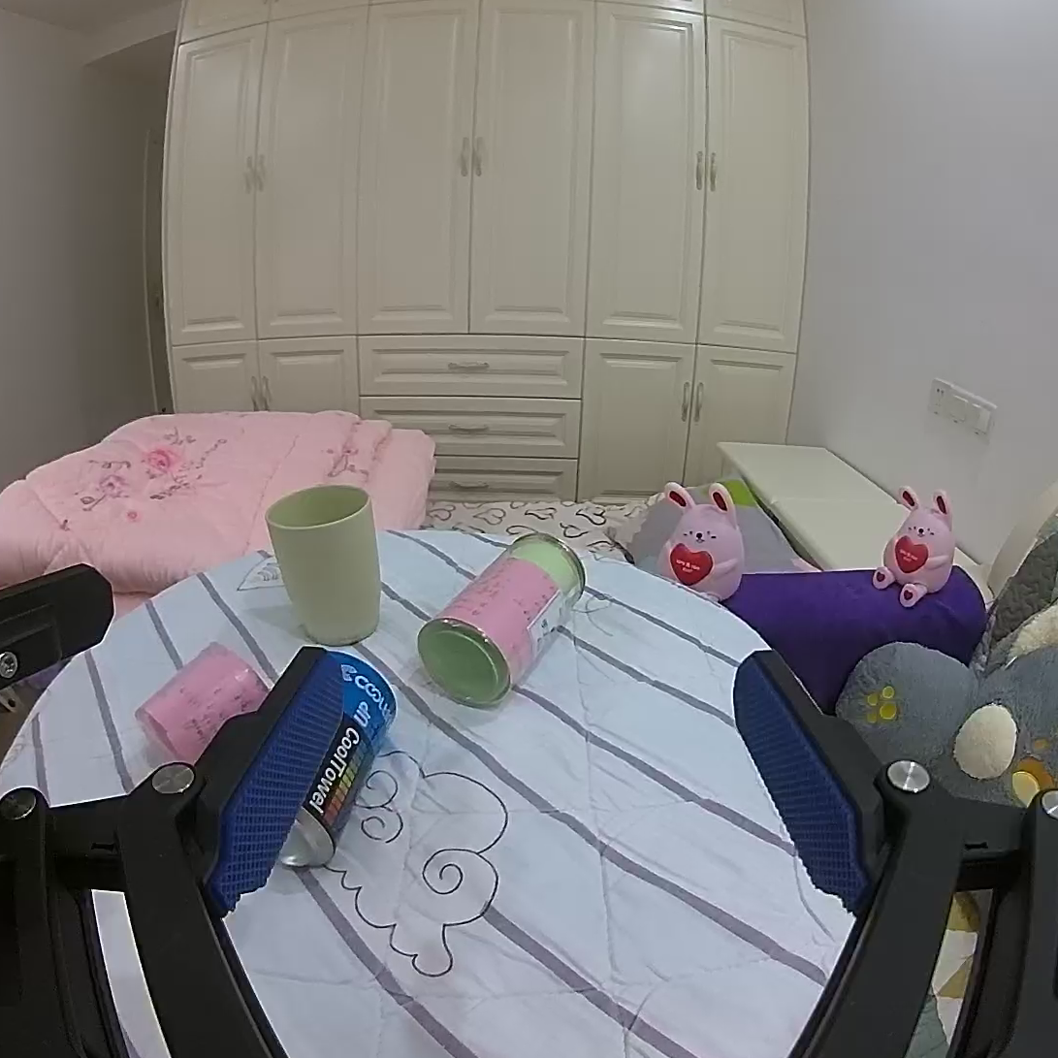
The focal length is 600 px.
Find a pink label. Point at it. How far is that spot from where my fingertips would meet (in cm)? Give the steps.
Where the fingertips would meet: at (540, 667), depth: about 12.9 cm
Pink label: at (508, 619), depth: about 36.3 cm
Forward = object depth - fingertip depth = 36.3 - 12.9 = 23.4 cm
Right of the fingertips: about -1.8 cm
Down from the fingertips: about 3.5 cm
Total distance = sqrt(forward^2 + right^2 + down^2) = sqrt(23.4^2 + (-1.8)^2 + 3.5^2) = 23.7 cm
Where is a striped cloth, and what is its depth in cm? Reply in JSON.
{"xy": [595, 808], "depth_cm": 28.7}
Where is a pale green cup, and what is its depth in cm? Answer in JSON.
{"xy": [326, 565], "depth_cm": 38.4}
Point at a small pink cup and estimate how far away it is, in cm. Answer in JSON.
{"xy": [198, 701], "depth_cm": 27.3}
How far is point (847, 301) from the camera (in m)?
1.611
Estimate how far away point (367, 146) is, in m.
1.712
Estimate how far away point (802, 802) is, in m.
0.080
